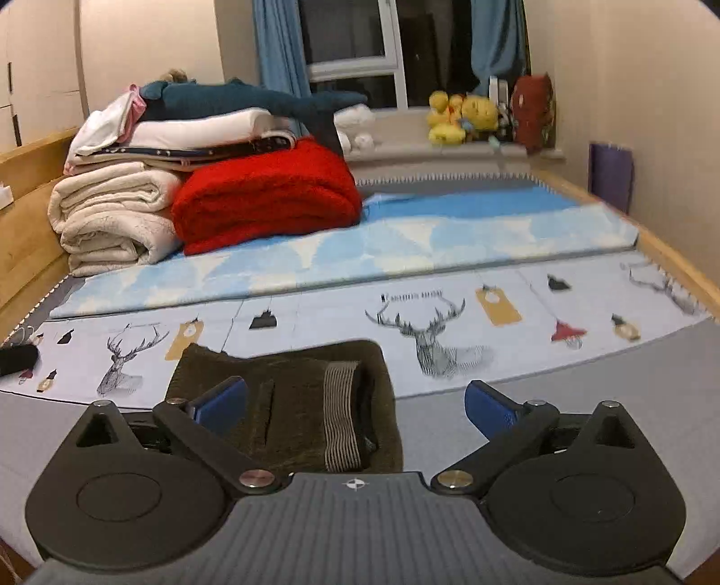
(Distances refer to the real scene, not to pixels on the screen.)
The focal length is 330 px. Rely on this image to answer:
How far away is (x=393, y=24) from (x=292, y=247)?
1851 millimetres

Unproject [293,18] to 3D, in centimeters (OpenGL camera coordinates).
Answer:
(-36.7, 168.2, -145.0)

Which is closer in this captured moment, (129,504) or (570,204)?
(129,504)

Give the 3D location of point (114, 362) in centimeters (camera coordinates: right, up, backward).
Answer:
(-51.5, -13.0, -57.8)

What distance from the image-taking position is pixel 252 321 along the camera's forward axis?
2.149ft

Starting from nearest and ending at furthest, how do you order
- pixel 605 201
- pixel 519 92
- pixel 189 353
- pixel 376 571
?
pixel 376 571 < pixel 189 353 < pixel 605 201 < pixel 519 92

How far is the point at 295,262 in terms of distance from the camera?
83.5 centimetres

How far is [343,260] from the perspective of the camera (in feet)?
2.636

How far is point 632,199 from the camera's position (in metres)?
1.031

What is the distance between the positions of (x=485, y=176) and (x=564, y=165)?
421 millimetres

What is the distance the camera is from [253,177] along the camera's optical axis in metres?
0.846

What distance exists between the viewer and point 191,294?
765mm

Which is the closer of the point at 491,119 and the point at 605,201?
the point at 605,201

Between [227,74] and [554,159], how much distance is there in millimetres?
1535

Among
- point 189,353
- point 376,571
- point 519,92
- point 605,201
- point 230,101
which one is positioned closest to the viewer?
point 376,571

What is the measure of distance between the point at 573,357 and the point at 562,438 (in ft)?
1.581

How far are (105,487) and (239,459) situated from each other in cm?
3.0

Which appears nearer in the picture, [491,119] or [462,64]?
[491,119]

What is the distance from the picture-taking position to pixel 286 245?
2.995ft

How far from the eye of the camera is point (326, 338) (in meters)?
0.585

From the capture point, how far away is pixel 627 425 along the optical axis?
0.063 metres

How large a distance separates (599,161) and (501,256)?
0.850 m

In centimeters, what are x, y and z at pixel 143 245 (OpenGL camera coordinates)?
(-69.8, 18.5, -94.6)
